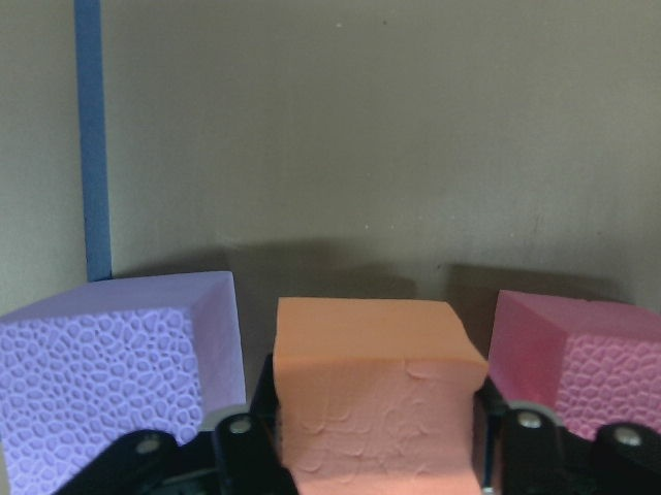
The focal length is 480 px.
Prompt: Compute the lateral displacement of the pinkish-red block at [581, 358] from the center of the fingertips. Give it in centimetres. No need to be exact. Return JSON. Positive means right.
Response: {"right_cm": 6}

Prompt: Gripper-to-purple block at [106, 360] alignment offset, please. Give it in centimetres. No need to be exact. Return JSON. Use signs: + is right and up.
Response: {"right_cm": -8, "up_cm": 1}

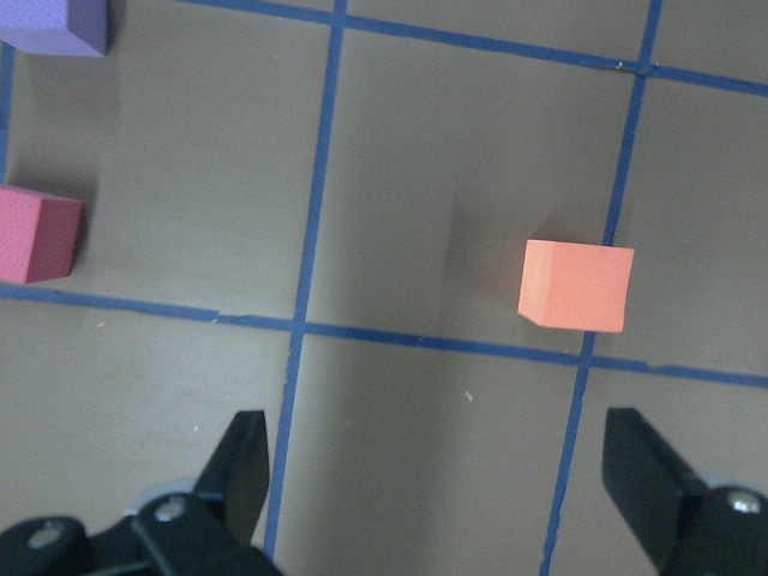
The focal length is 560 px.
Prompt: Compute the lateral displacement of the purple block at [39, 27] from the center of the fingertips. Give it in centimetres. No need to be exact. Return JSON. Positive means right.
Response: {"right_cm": -24}

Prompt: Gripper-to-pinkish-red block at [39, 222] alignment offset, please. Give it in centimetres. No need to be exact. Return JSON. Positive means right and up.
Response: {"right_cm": -26, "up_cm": 4}

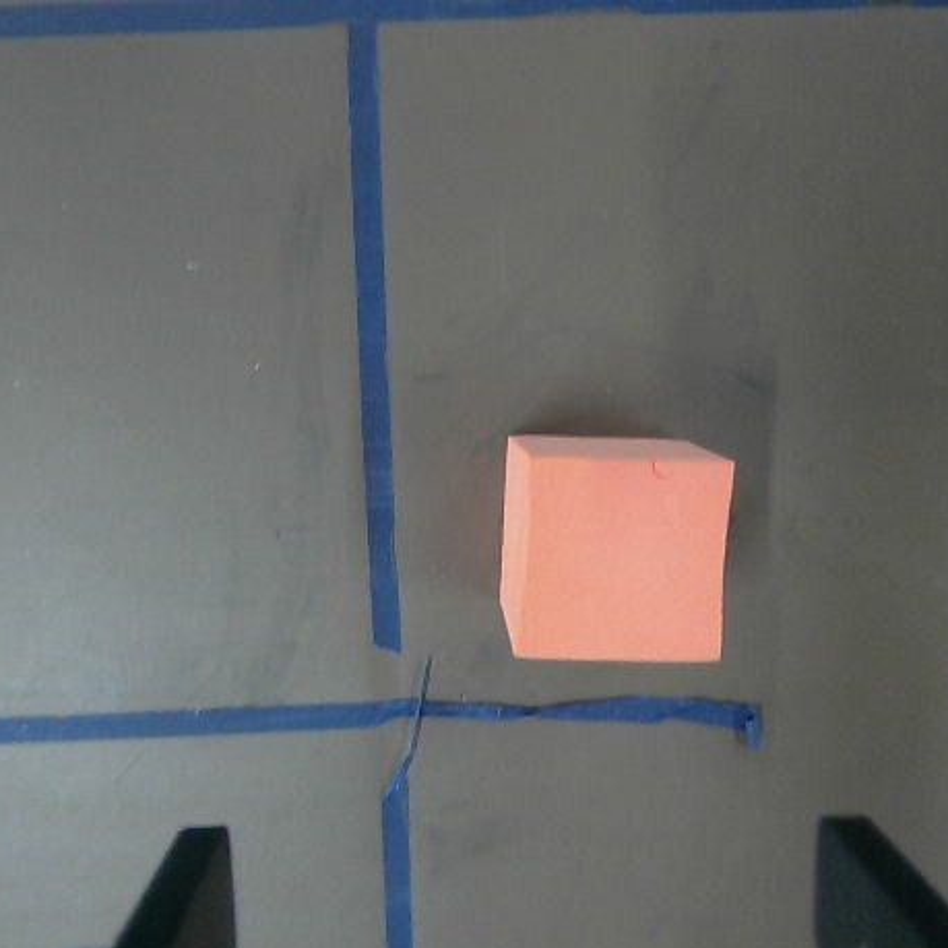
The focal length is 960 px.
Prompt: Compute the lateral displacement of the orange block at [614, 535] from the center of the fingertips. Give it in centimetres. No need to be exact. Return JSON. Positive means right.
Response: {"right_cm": 4}

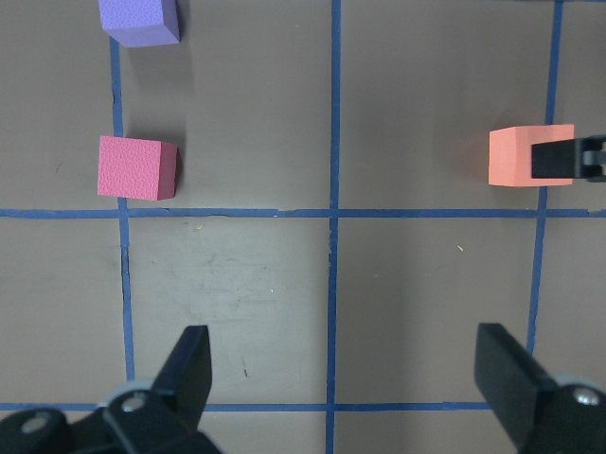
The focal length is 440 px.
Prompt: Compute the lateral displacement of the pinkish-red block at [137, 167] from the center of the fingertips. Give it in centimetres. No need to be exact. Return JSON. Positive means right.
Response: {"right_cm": -19}

